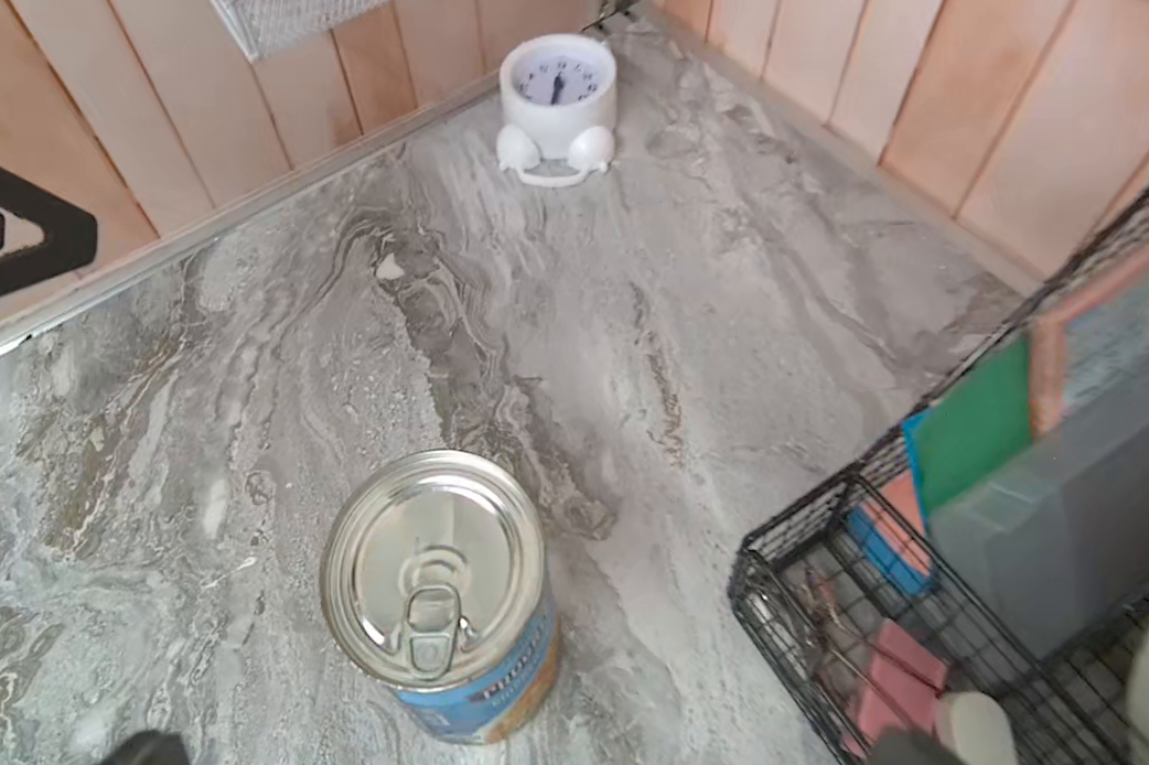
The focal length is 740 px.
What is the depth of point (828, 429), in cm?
41.6
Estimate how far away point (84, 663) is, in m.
0.381
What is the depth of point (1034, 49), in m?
0.447
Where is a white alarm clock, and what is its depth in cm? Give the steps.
Pixel: (559, 68)
Endpoints: (502, 110), (615, 110)
Size in pixels = 615 - 502 = 113 px
Physical size ≈ 8.2 cm
Depth = focal length × physical size / size in pixels = 740 × 8.2 / 113 = 53.7 cm
